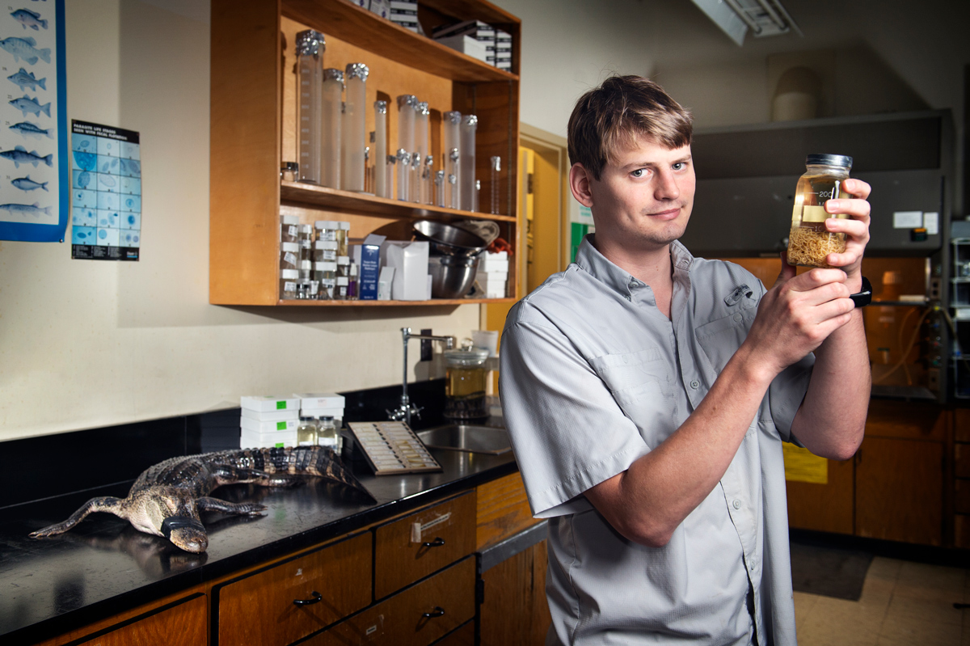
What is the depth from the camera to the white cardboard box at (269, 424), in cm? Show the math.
Edge pixels: (240, 424), (297, 426)
Actual size across the line of sight: about 17.3 cm
Apparent size = sqrt((297 - 240)^2 + (426 - 424)^2) = 57 px
Focal length: about 720 px
Distance = focal length * actual size / apparent size = 720 * 17.3 / 57 = 218.5 cm
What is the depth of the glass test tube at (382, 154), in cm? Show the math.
Edge pixels: (382, 99), (383, 197)
Actual size across the line of sight: about 33.4 cm
Apparent size = sqrt((383 - 382)^2 + (197 - 99)^2) = 98 px
Distance = focal length * actual size / apparent size = 720 * 33.4 / 98 = 245.4 cm
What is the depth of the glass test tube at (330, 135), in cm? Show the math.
Edge pixels: (333, 68), (330, 187)
Actual size across the line of sight: about 37.1 cm
Apparent size = sqrt((333 - 330)^2 + (187 - 68)^2) = 119 px
Distance = focal length * actual size / apparent size = 720 * 37.1 / 119 = 224.5 cm
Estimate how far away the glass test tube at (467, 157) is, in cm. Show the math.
Edge pixels: (468, 115), (467, 210)
Actual size across the line of sight: about 37.9 cm
Apparent size = sqrt((468 - 467)^2 + (210 - 115)^2) = 95 px
Distance = focal length * actual size / apparent size = 720 * 37.9 / 95 = 287.2 cm
